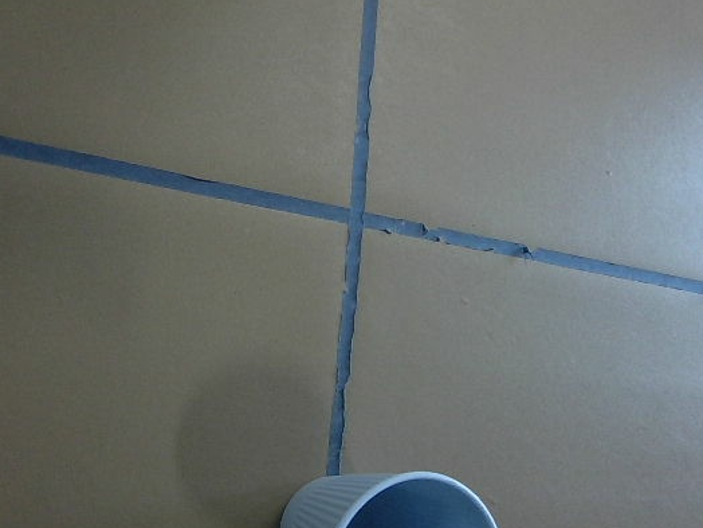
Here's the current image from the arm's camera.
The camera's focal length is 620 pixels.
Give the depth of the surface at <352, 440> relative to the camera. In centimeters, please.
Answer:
35.9 cm
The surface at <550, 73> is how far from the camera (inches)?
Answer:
18.6 in
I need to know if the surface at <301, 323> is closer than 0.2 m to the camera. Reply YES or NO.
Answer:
NO
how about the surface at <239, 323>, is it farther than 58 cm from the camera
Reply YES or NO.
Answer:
NO
